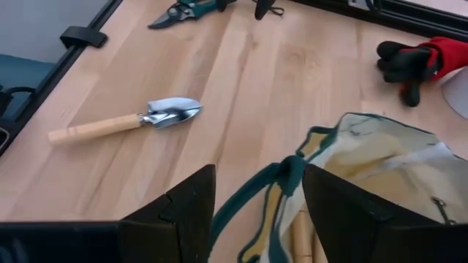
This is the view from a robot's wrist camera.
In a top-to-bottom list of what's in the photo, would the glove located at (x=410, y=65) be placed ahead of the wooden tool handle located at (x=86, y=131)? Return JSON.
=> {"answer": "yes"}
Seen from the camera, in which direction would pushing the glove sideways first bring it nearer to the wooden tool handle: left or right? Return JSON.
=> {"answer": "left"}
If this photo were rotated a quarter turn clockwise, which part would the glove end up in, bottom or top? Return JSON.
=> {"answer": "bottom"}
